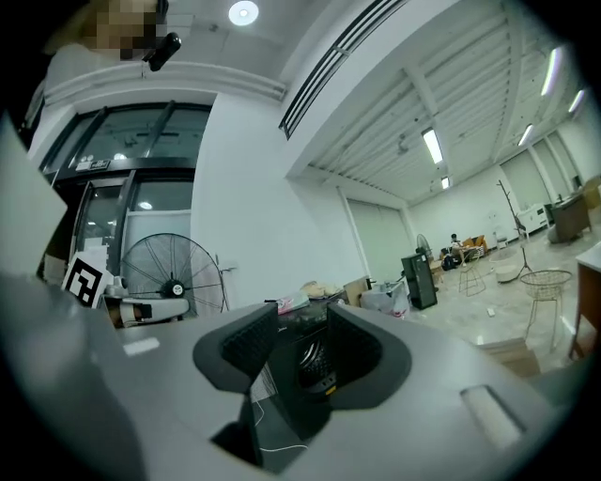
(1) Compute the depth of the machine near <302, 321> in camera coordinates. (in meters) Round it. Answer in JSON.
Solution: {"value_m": 0.7}
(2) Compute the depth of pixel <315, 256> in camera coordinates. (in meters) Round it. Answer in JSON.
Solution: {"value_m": 1.8}
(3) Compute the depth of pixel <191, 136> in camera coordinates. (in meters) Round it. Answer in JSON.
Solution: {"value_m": 2.5}
